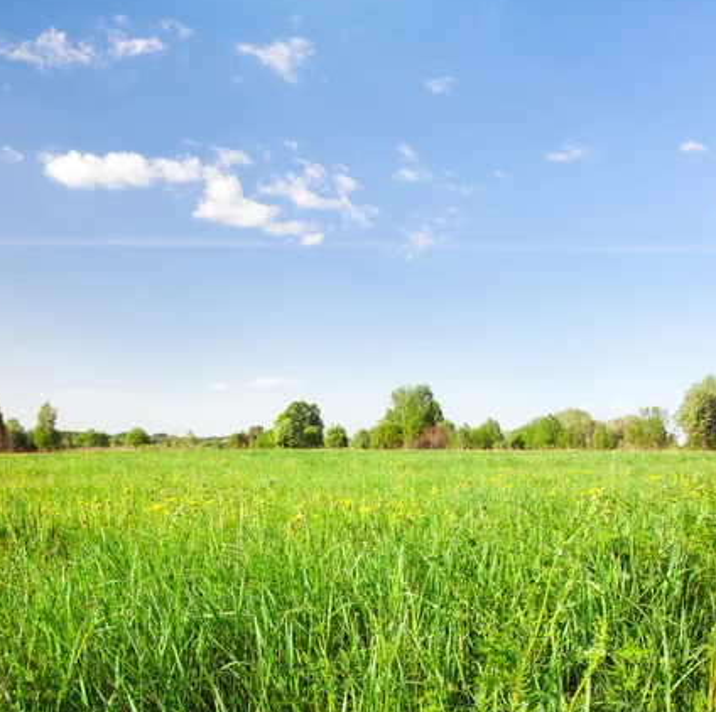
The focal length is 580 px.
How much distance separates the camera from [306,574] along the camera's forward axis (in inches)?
107

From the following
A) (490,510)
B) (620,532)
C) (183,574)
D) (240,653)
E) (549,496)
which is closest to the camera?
(240,653)

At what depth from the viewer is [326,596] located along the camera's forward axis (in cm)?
265

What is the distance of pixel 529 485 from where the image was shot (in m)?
6.84

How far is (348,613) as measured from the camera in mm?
2549

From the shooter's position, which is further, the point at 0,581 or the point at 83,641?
the point at 0,581

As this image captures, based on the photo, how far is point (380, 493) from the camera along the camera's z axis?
607cm

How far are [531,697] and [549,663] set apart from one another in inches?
11.9

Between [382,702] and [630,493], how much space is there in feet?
13.7

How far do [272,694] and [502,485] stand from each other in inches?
197

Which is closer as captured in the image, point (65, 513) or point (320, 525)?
point (320, 525)

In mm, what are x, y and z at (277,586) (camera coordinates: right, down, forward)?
(-390, 1119, 2749)

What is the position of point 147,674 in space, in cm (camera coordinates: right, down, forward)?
(-76, 116, 203)

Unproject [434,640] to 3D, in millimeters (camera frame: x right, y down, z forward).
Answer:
(281, 1068, 2164)

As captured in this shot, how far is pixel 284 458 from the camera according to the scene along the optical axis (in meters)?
21.2

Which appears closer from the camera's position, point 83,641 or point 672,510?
point 83,641

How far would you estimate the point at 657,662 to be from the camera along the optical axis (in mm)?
2221

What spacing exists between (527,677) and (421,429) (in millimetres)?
67444

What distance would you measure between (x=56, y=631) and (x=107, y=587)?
23.0 inches

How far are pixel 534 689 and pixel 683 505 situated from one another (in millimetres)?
2747

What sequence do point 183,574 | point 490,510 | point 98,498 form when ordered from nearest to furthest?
1. point 183,574
2. point 490,510
3. point 98,498

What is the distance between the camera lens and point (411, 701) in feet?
5.86

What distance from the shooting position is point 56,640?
210 centimetres
